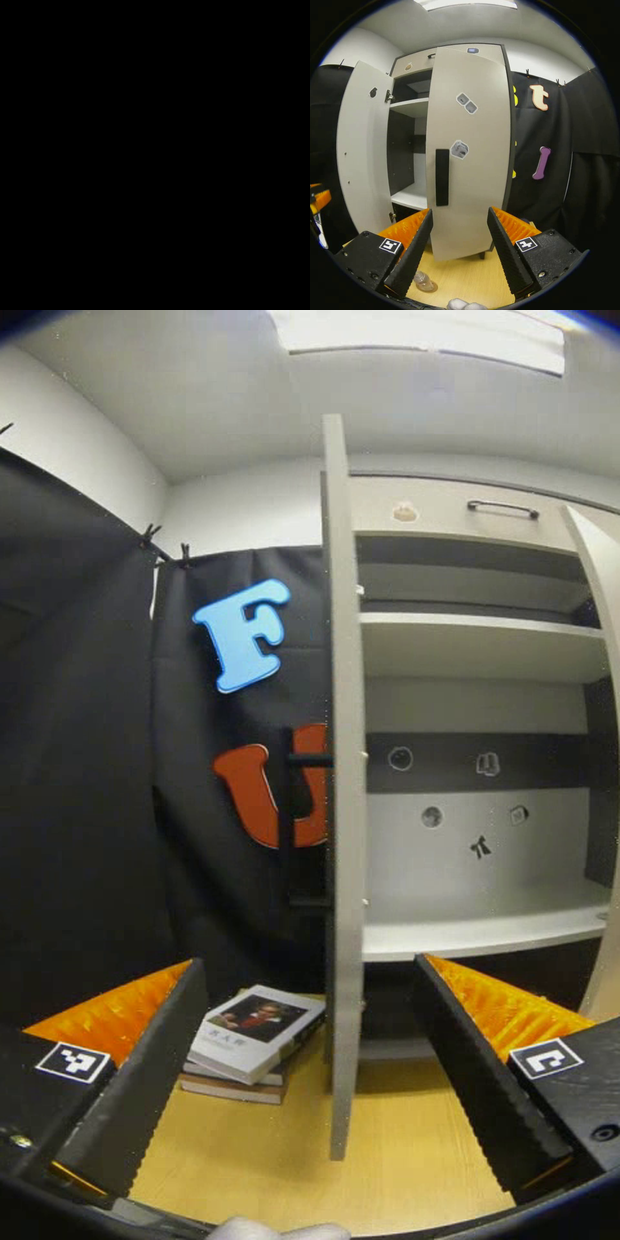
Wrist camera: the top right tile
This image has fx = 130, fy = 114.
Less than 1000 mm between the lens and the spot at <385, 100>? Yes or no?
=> Yes.
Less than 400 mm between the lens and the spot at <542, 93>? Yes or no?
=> No.
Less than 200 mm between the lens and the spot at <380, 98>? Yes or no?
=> No.
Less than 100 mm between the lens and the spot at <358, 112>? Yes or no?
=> No.
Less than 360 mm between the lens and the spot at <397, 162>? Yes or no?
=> No.
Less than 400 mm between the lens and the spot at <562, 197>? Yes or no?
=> No.
